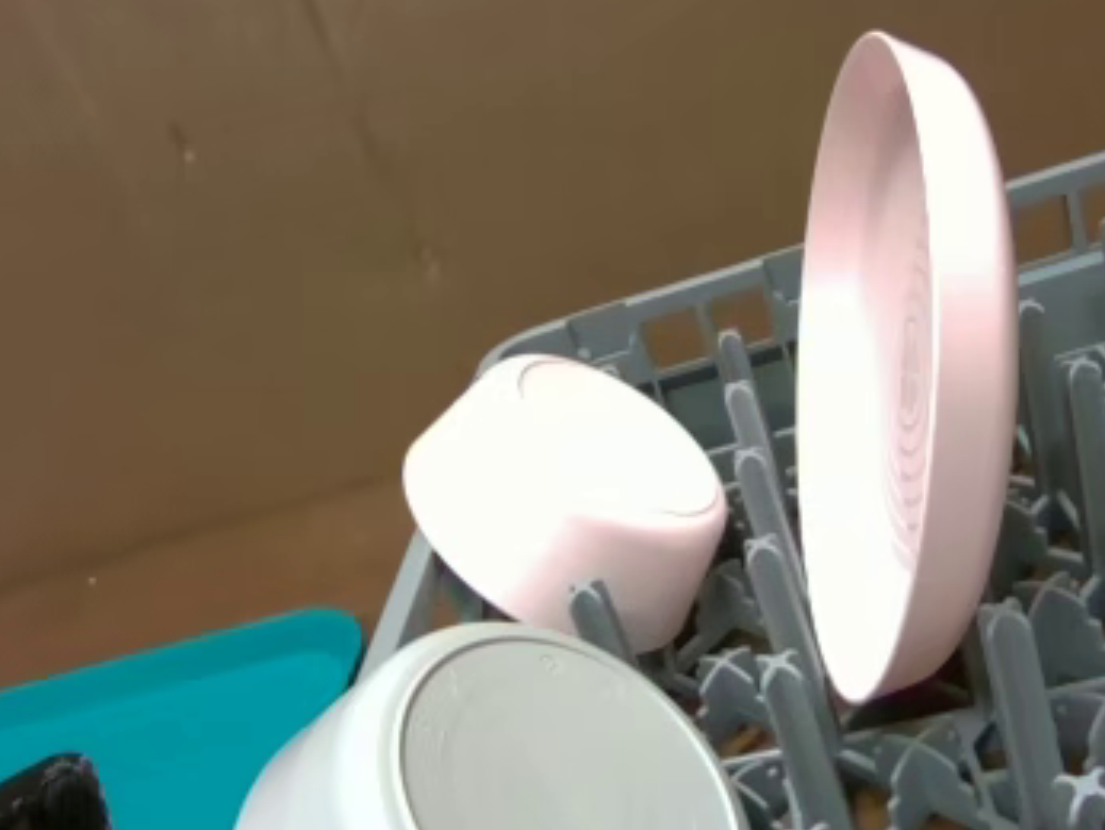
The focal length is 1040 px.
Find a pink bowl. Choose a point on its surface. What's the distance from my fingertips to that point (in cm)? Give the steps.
Where the fingertips would meet: at (599, 813), depth ≈ 9.5 cm
Pink bowl: at (934, 180), depth ≈ 22.3 cm
Ahead = object depth - fingertip depth = 22.3 - 9.5 = 12.8 cm
Right of the fingertips ≈ 7.2 cm
Down from the fingertips ≈ -8.9 cm
Total distance = √(ahead² + right² + down²) = √(12.8² + 7.2² + (-8.9)²) = 17.2 cm
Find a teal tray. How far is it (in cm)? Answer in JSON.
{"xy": [180, 713], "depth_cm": 48.9}
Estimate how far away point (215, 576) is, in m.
0.622
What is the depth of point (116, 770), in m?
0.465
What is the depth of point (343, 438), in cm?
65.3
